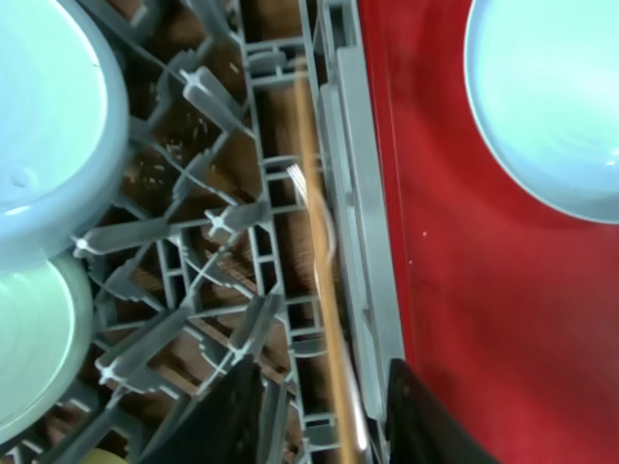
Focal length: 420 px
Prompt: i need the depth for the white plate located at column 1, row 329
(A) 511 millimetres
(B) 289 millimetres
(C) 904 millimetres
(D) 163 millimetres
Response: D

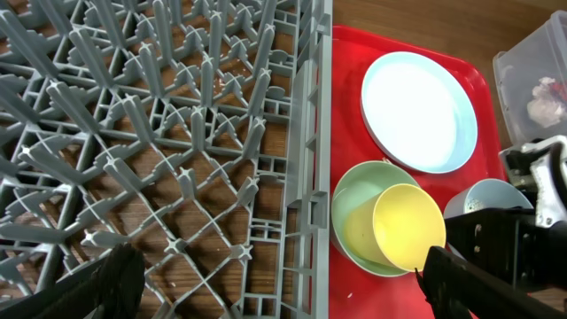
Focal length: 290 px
Prompt: i need the depth for the red tray located at column 367, row 296
(A) 94 millimetres
(B) 51 millimetres
(C) 313 millimetres
(D) 171 millimetres
Response: C

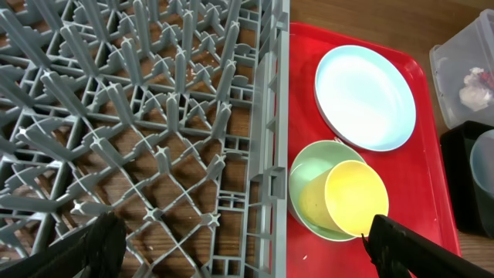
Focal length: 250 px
Prompt: i need the depth for the yellow cup located at column 343, row 197
(A) 2602 millimetres
(B) 309 millimetres
(C) 628 millimetres
(D) 1279 millimetres
Response: B

